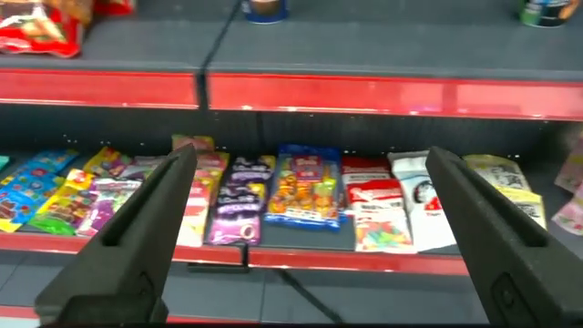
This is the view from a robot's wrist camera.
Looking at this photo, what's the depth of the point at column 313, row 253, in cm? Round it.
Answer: 62 centimeters.
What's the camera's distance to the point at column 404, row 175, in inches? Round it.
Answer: 27 inches.
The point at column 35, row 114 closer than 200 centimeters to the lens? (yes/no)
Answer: Yes.
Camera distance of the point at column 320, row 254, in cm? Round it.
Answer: 62 centimeters.
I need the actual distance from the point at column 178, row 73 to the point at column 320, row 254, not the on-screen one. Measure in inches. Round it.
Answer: 17 inches.
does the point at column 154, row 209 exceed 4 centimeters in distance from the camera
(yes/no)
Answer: Yes.
